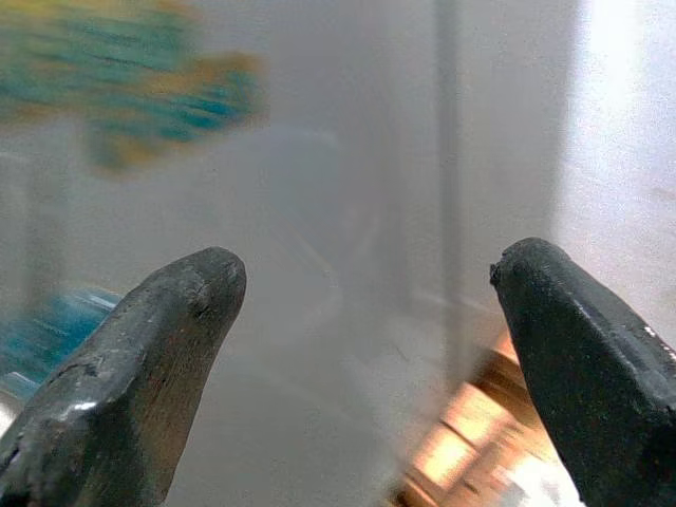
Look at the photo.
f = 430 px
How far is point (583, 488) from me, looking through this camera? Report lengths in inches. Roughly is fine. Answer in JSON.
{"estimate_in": 3}
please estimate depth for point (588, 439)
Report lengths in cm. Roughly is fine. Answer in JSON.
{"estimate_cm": 7}
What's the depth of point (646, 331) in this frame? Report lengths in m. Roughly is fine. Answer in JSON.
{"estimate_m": 0.06}
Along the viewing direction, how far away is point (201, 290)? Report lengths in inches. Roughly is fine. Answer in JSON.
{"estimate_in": 3}
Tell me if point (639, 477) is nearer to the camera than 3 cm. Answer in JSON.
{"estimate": false}
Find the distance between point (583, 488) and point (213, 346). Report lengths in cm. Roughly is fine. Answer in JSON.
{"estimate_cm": 7}
